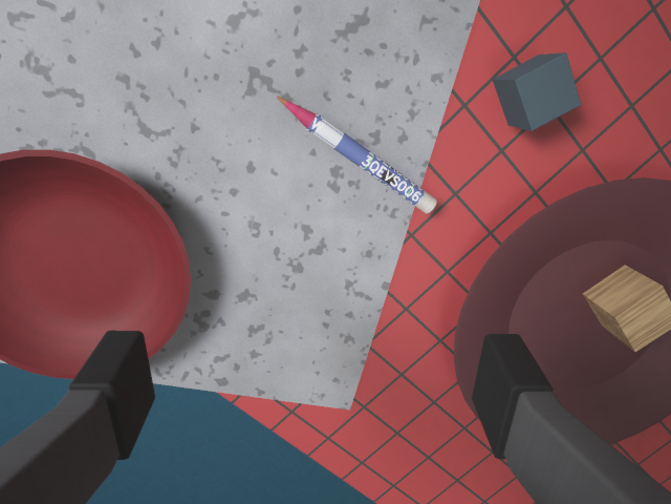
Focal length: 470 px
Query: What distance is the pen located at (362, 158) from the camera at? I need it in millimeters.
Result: roughly 235 millimeters
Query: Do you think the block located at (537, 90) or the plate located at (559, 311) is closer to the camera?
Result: the block
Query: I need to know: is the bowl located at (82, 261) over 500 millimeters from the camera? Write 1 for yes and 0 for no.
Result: 0
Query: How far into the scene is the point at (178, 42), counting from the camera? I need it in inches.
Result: roughly 8.5 inches
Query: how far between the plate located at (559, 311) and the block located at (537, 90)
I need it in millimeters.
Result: roughly 140 millimeters
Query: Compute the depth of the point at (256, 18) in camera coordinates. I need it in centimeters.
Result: roughly 21.7 centimeters
